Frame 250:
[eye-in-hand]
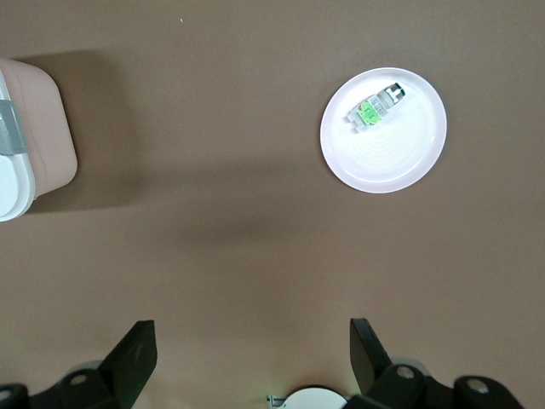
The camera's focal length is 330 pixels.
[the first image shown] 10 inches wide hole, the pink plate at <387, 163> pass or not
Yes
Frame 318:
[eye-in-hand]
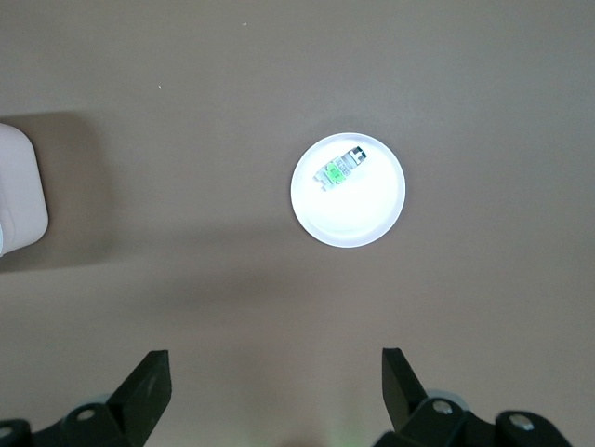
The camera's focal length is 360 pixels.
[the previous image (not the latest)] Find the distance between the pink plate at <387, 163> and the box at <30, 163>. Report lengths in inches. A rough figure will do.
20
